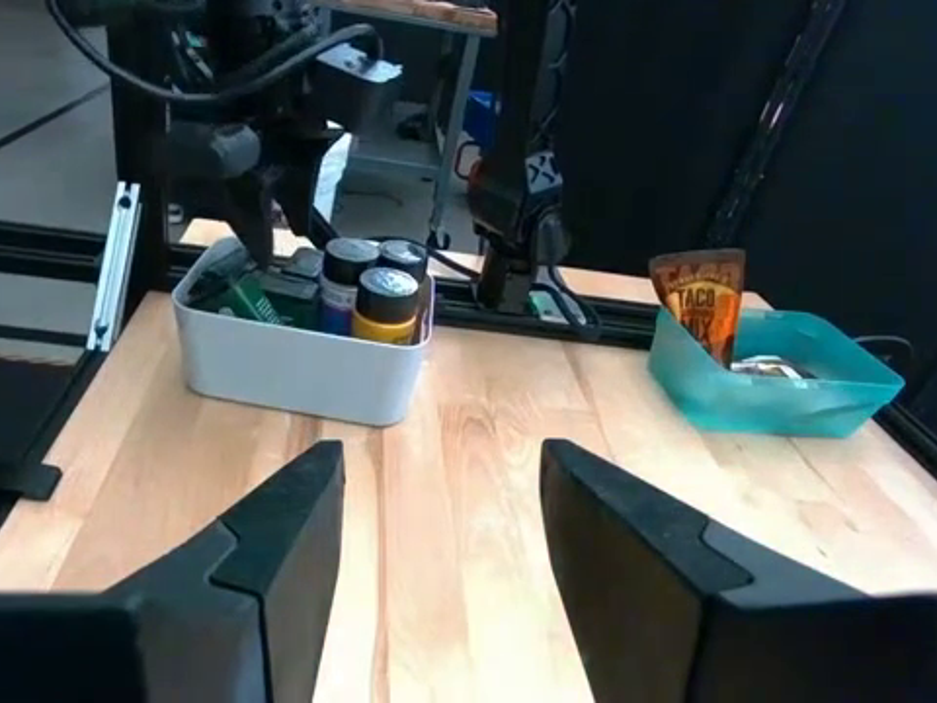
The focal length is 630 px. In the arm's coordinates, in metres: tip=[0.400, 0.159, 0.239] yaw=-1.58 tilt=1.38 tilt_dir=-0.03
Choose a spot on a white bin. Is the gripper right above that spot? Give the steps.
White bin: pixel (307, 366)
Spot straight below the gripper: below the image
Error right in the image ≈ -0.049 m
Error up in the image ≈ 0.311 m
Image right, in the arm's axes = (cos(yaw), sin(yaw)) = (cos(-1.58), sin(-1.58)) = (-0.009, -1.000)
Image up, in the arm's axes = (-sin(yaw), cos(yaw)) = (1.000, -0.009)
Move = error right × image right + error up × image up = -0.049 × (-0.009, -1.000) + 0.311 × (1.000, -0.009) = (0.311, 0.046) m
New position = tip + move = (0.400, 0.159) + (0.311, 0.046) = (0.711, 0.205) m
Distance to move = √(0.311² + 0.046²) = 0.314 m
Lined up (within 0.02 m)? 0.314 ≥ 0.02, so no
